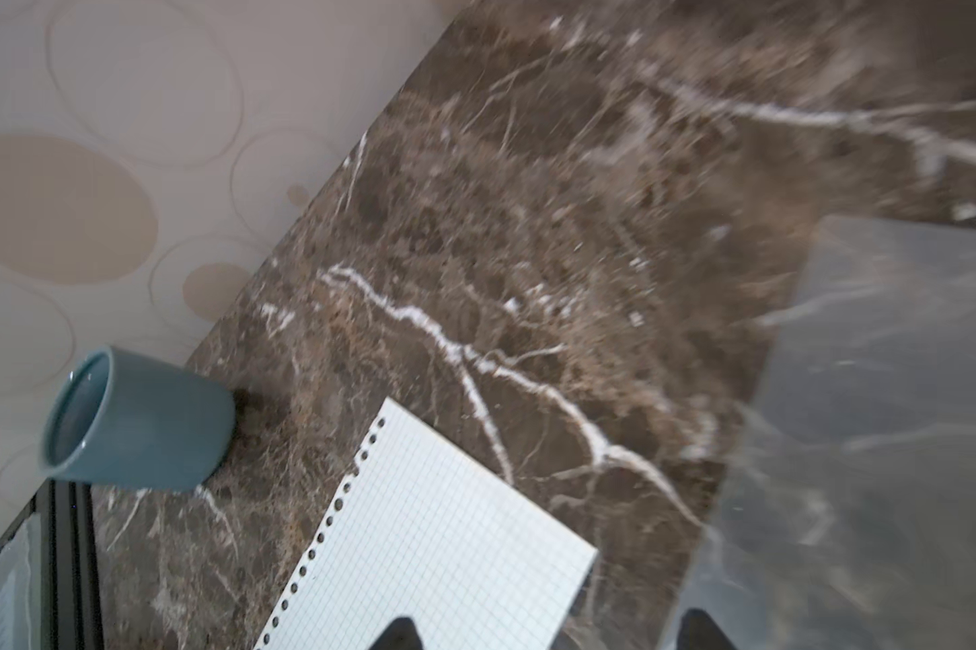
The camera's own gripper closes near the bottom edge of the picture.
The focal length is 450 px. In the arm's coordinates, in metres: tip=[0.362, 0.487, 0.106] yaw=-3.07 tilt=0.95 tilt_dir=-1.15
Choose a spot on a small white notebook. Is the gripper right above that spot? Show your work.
Small white notebook: at (435, 546)
Where the gripper would land: (647, 620)
Gap right in the picture ≈ -0.099 m
Gap up in the picture ≈ 0.026 m
Picture right, in the arm's axes = (cos(yaw), sin(yaw)) = (cos(-3.07), sin(-3.07)) = (-0.997, -0.072)
Picture up, in the arm's axes = (-sin(yaw), cos(yaw)) = (0.072, -0.997)
Move = gap right * picture right + gap up * picture up = -0.099 * (-0.997, -0.072) + 0.026 * (0.072, -0.997) = (0.101, -0.019) m
Target = tip + move = (0.362, 0.487) + (0.101, -0.019) = (0.463, 0.468) m
Length of the move = sqrt(0.101^2 + (-0.019)^2) = 0.103 m
Lined up (within 0.02 m)? 0.103 >= 0.02, so no
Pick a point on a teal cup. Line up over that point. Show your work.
Teal cup: at (139, 421)
Where the gripper would land: (647, 620)
Gap right in the picture ≈ -0.274 m
Gap up in the picture ≈ 0.091 m
Picture right, in the arm's axes = (cos(yaw), sin(yaw)) = (cos(-3.07), sin(-3.07)) = (-0.997, -0.072)
Picture up, in the arm's axes = (-sin(yaw), cos(yaw)) = (0.072, -0.997)
Move = gap right * picture right + gap up * picture up = -0.274 * (-0.997, -0.072) + 0.091 * (0.072, -0.997) = (0.280, -0.071) m
Target = tip + move = (0.362, 0.487) + (0.280, -0.071) = (0.642, 0.416) m
Length of the move = sqrt(0.280^2 + (-0.071)^2) = 0.289 m
Lined up to begin with (within 0.02 m)? 0.289 >= 0.02, so no
